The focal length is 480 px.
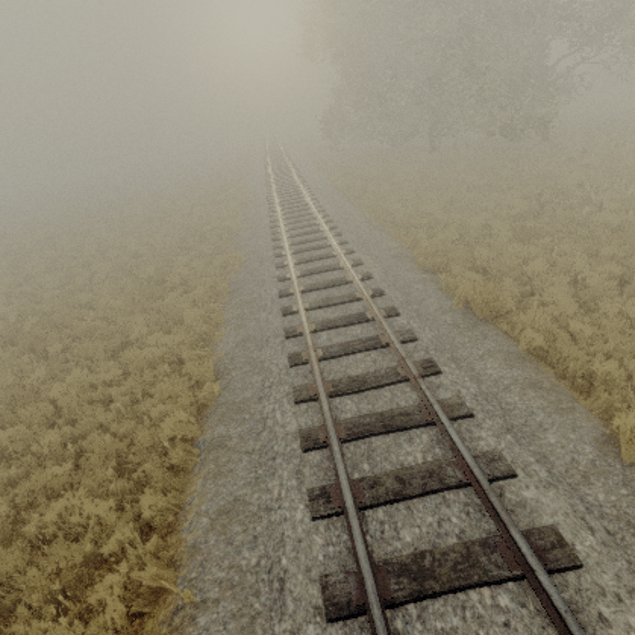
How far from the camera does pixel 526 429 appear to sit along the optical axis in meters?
6.93

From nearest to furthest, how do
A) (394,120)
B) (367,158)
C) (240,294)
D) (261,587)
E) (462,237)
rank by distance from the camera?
(261,587)
(240,294)
(462,237)
(394,120)
(367,158)

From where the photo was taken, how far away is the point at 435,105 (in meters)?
29.3

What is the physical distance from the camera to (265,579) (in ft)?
17.9

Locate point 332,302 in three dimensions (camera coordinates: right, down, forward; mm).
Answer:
(337, -390, 11564)

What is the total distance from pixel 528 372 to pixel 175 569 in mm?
6050

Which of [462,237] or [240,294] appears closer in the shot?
[240,294]

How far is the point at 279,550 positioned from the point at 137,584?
74.8 inches

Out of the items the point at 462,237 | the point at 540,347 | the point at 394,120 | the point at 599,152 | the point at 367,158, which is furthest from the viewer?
the point at 367,158

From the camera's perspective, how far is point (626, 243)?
13.0m

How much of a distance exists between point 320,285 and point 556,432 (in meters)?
7.12

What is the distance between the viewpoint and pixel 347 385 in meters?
8.25

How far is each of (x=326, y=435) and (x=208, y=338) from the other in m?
5.99

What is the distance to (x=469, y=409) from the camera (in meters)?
7.17

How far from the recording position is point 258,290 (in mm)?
13801

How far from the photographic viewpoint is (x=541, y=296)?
459 inches

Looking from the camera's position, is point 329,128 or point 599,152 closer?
point 599,152

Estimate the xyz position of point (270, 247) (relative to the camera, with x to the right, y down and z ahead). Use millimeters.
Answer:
(-1705, -2522, 17109)

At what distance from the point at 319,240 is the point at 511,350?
30.4ft

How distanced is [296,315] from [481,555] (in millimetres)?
7041

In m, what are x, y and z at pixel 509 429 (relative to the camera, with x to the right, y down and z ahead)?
(2.60, 1.51, 6.83)
